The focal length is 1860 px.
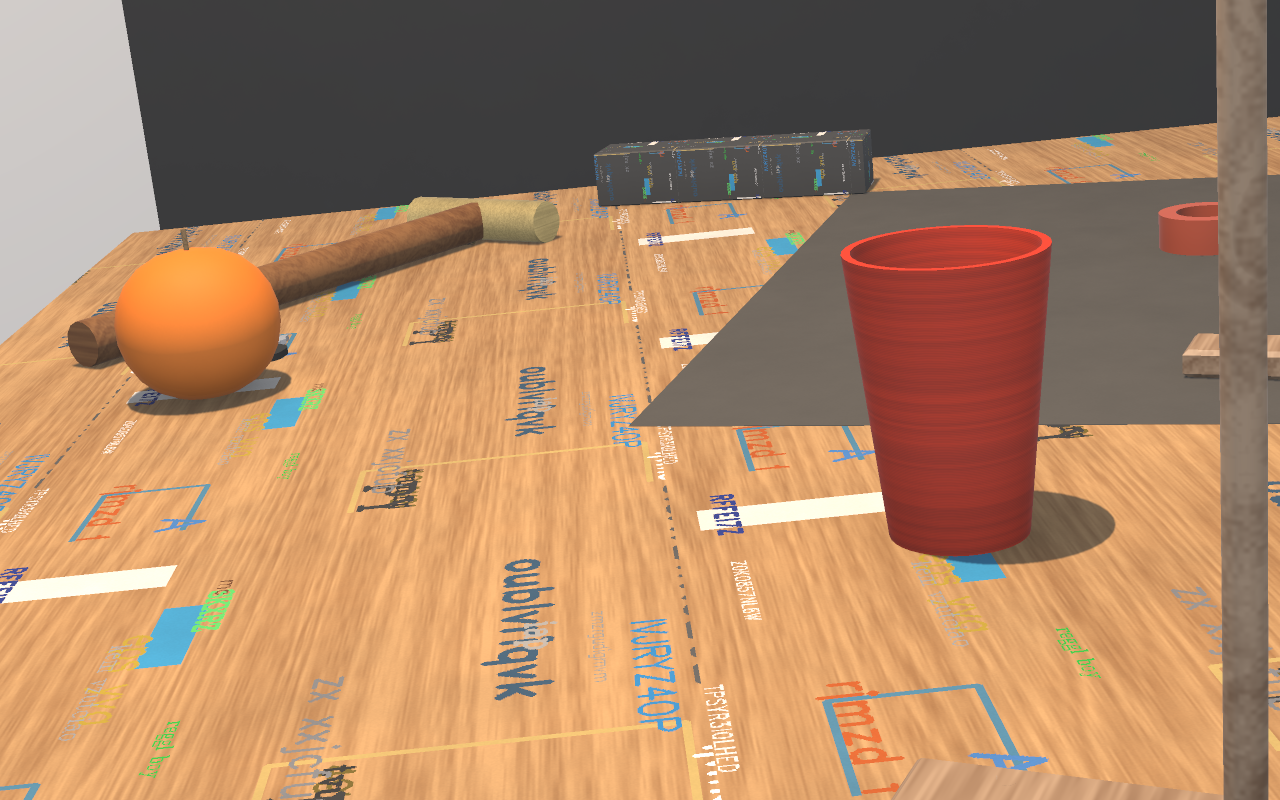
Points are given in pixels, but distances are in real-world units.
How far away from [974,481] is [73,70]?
2953 millimetres

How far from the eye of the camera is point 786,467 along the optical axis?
718mm

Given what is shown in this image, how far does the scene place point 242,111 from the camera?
1.511m

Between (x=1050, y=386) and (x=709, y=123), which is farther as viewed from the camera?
(x=709, y=123)

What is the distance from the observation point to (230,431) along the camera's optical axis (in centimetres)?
84.2

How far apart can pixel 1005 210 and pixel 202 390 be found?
52.8 centimetres

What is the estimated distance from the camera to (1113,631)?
0.545 m

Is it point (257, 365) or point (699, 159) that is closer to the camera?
point (257, 365)

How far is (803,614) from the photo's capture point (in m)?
0.579

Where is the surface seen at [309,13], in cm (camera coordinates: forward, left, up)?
(149.2, 26.5, 30.9)

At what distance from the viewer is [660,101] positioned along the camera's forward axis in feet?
4.996

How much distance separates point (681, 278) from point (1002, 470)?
475 mm

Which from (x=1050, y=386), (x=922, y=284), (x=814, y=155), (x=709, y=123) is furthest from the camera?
(x=709, y=123)

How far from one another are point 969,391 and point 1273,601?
0.111 meters

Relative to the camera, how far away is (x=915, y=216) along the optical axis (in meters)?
1.168

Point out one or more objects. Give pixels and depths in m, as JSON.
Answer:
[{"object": "box", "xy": [735, 168], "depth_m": 1.277}]

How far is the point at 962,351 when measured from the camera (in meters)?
0.586

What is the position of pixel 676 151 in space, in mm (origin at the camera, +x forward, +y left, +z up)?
(1283, -25, 171)
